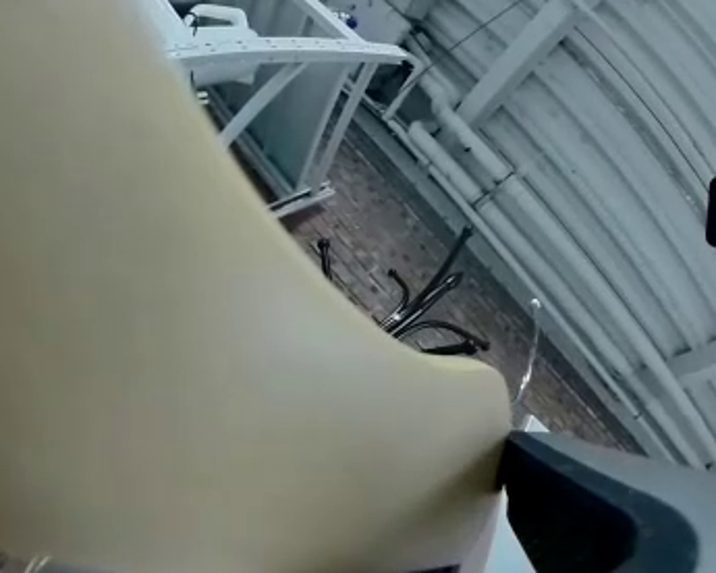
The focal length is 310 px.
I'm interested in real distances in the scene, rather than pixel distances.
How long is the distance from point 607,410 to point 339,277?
64.78 inches

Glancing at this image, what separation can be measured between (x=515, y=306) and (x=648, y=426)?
3.646 ft

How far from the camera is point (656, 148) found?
890mm

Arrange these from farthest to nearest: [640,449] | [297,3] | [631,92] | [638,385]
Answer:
[640,449], [638,385], [631,92], [297,3]

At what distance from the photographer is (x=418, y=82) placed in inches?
51.04

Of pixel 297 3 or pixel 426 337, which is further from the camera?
pixel 426 337

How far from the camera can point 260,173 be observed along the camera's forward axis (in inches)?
48.64

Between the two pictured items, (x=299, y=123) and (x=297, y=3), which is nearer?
(x=297, y=3)

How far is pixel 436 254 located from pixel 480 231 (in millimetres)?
234

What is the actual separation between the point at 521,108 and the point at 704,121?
2.889 feet

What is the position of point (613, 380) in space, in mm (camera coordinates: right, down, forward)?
(1275, 522, 1219)

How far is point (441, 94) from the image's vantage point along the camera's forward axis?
124.8 cm

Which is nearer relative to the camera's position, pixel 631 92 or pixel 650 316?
pixel 631 92

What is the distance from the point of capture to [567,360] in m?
1.408

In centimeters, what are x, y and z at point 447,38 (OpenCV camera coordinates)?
(38.4, -133.9, 136.8)

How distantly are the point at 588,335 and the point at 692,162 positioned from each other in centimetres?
97.9

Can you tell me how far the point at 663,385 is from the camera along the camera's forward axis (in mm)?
1015

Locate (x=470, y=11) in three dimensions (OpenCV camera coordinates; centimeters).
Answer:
(46.0, -141.8, 121.3)

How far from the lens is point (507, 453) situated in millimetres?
89

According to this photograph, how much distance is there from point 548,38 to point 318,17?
965 millimetres

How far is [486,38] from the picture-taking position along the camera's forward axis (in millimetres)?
1234

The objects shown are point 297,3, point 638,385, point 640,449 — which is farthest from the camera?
point 640,449

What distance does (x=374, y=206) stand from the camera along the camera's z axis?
1405mm
